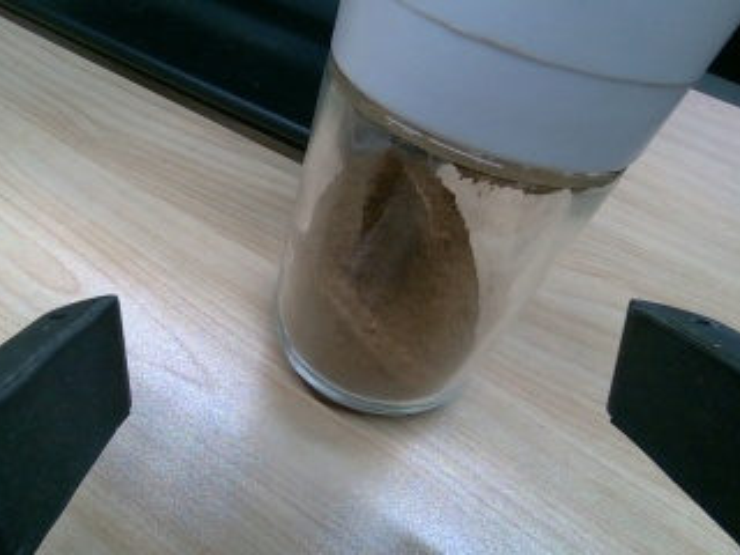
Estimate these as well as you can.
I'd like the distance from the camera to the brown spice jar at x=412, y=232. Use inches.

3.6 inches

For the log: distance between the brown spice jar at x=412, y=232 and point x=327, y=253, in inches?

0.8 inches

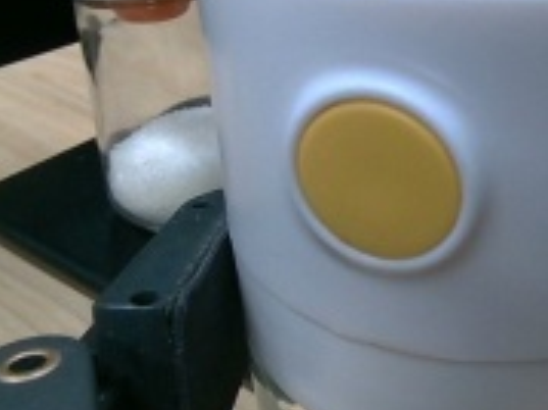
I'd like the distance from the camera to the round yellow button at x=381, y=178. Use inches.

1.8 inches

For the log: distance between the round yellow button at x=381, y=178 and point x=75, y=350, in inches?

1.6 inches

